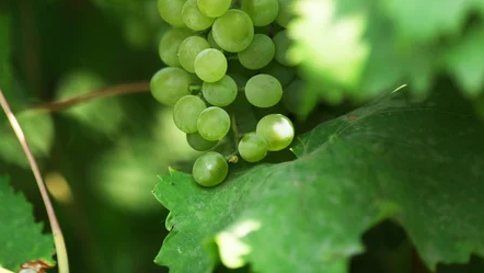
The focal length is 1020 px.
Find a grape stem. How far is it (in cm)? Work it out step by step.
Position in the image: (93, 97)
Opposite edges: (29, 109), (148, 83)
Span in pixels = √((148 − 29)² + (109 − 83)²) = 122 px
Actual span ≈ 4.9 cm
Distance = focal length × actual span / span in pixels = 1020 × 4.9 / 122 = 41.0 cm
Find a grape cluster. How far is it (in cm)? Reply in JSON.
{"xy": [217, 40], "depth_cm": 34.3}
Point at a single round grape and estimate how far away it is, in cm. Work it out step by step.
Position in the image: (170, 84)
Opposite edges: (151, 93), (192, 76)
Span in pixels = √((192 − 151)² + (93 − 76)²) = 44 px
Actual span ≈ 1.6 cm
Distance = focal length × actual span / span in pixels = 1020 × 1.6 / 44 = 37.1 cm
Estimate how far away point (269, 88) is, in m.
0.339
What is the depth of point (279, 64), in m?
0.354
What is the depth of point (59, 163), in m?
0.477
